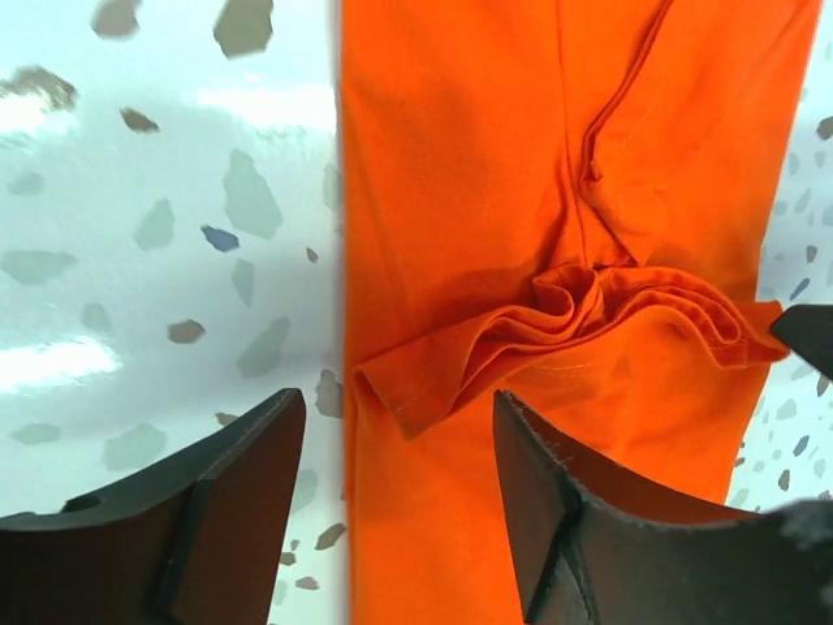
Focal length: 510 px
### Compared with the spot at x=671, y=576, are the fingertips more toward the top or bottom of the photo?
Top.

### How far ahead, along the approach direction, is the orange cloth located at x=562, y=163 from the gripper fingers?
73 mm forward.

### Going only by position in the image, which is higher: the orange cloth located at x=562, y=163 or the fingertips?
The orange cloth located at x=562, y=163.

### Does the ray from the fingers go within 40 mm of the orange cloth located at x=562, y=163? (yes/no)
No

